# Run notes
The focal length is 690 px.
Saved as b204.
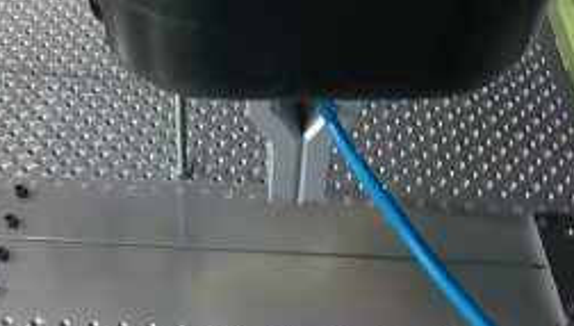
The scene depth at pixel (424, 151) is 0.621 m.
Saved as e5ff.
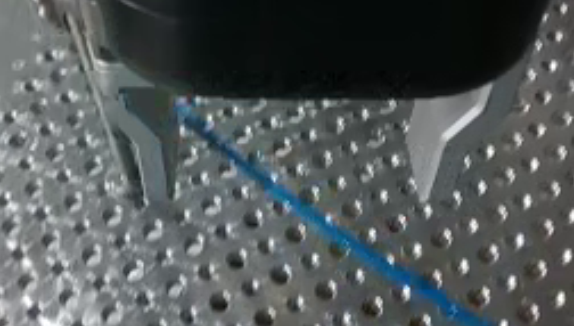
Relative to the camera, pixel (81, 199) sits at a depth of 0.316 m.
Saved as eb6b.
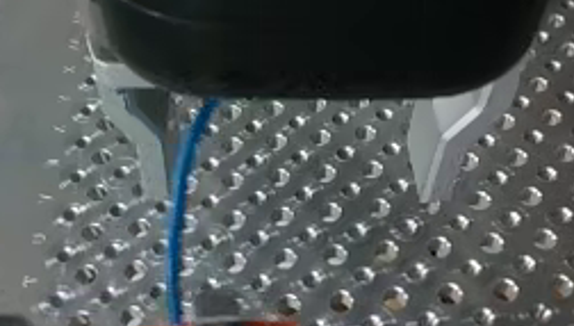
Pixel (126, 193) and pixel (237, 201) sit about 0.051 m from each other.
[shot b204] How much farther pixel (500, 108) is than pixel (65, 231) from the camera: 0.137 m.
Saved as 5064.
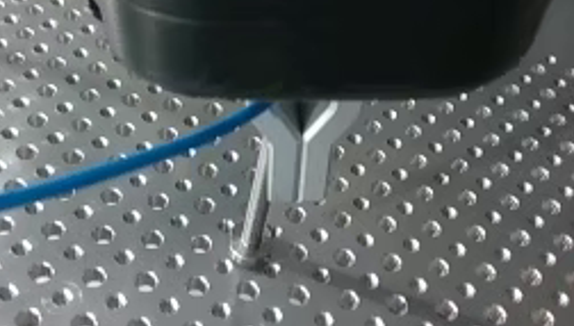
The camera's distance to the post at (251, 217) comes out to 0.267 m.
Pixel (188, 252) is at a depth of 0.280 m.
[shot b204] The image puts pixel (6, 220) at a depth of 0.530 m.
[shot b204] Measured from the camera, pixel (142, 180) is 0.569 m away.
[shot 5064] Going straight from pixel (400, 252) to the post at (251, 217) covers 0.071 m.
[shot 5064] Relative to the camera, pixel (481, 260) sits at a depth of 0.303 m.
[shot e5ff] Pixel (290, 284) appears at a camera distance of 0.298 m.
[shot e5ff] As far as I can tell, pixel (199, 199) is 0.315 m from the camera.
